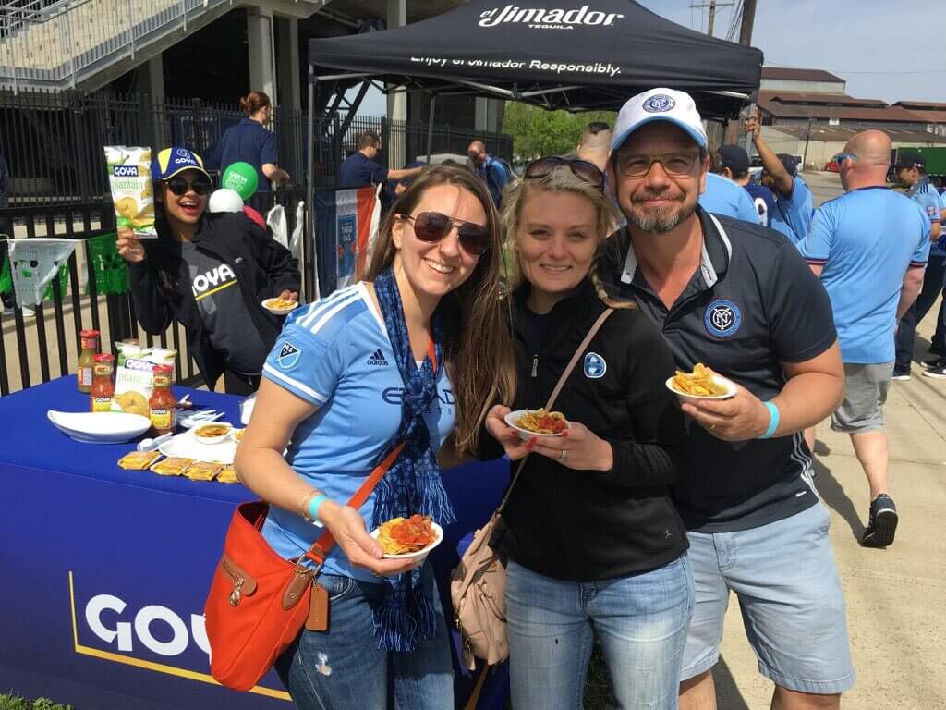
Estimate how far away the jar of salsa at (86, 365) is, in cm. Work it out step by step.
Opposite edges: (90, 328), (84, 393)
True size ≈ 26.8 cm
Size in pixels = √((90 − 84)² + (393 − 328)²) = 65 px
Focal length ≈ 740 px
Distance from the camera = focal length × true size ÷ size in pixels = 740 × 26.8 ÷ 65 = 305.1 cm
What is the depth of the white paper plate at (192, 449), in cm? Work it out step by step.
Opposite edges: (159, 445), (234, 455)
True size ≈ 27.5 cm
Size in pixels = √((234 − 159)² + (455 − 445)²) = 76 px
Distance from the camera = focal length × true size ÷ size in pixels = 740 × 27.5 ÷ 76 = 267.8 cm
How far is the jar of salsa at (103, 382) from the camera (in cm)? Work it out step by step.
Opposite edges: (105, 353), (100, 412)
True size ≈ 23.1 cm
Size in pixels = √((105 − 100)² + (412 − 353)²) = 59 px
Distance from the camera = focal length × true size ÷ size in pixels = 740 × 23.1 ÷ 59 = 289.7 cm
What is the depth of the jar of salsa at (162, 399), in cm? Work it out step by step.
Opposite edges: (162, 364), (162, 434)
True size ≈ 27.1 cm
Size in pixels = 434 − 364 = 70 px
Distance from the camera = focal length × true size ÷ size in pixels = 740 × 27.1 ÷ 70 = 286.5 cm
